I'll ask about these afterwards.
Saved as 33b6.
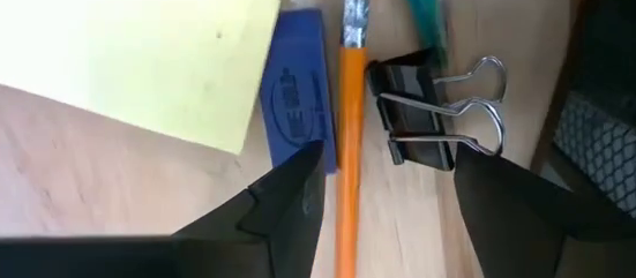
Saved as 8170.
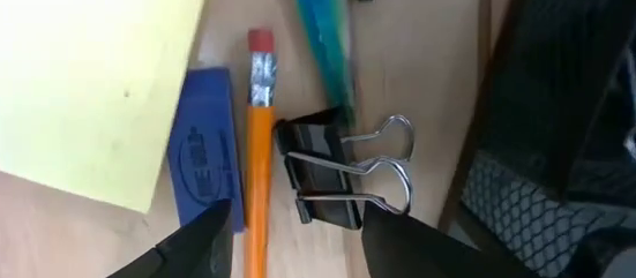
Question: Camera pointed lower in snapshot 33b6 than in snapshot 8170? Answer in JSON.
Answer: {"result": "yes"}

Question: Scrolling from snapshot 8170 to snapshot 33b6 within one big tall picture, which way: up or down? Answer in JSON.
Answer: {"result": "down"}

